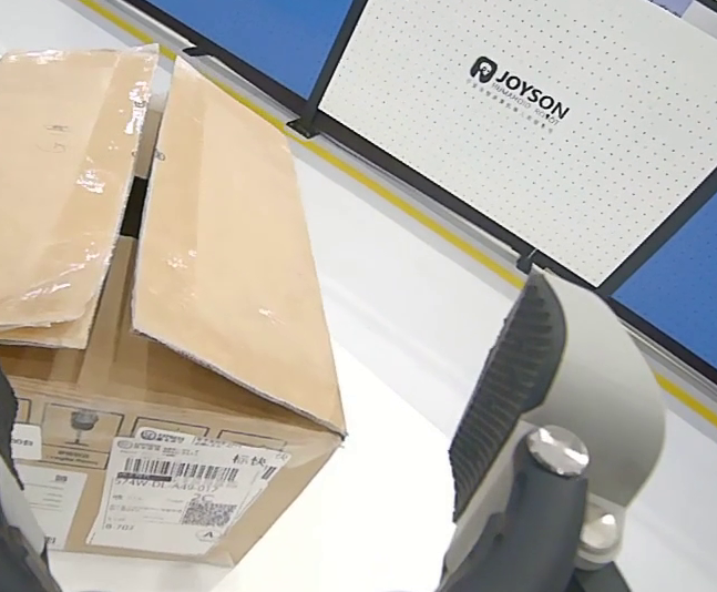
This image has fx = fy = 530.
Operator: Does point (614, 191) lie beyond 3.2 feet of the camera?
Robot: yes
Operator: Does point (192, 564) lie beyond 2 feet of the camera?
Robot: no
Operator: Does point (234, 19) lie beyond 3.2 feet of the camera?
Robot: yes
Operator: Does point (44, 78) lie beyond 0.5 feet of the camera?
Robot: yes
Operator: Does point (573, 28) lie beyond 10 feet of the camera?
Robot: no
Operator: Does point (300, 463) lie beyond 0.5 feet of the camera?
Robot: yes
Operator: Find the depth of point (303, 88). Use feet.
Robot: 8.0 feet
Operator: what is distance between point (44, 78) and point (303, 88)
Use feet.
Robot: 7.3 feet
